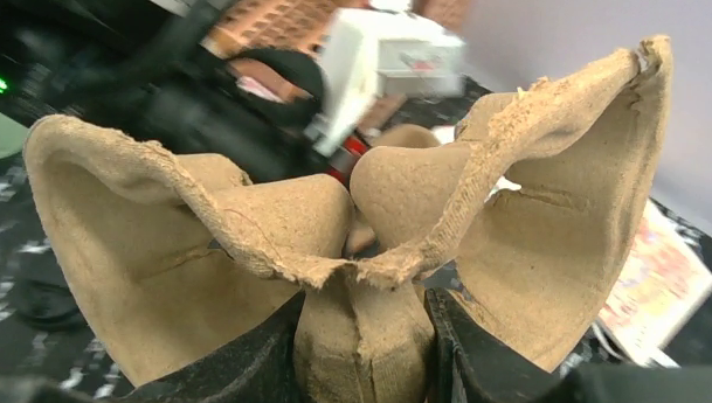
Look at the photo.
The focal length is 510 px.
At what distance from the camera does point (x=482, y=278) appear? 15.7 centimetres or so.
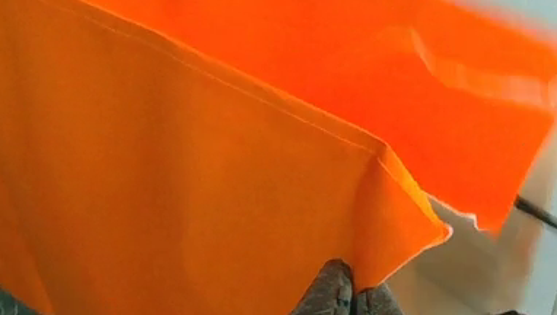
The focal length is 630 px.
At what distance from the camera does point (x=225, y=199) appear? 17.9 centimetres or so.
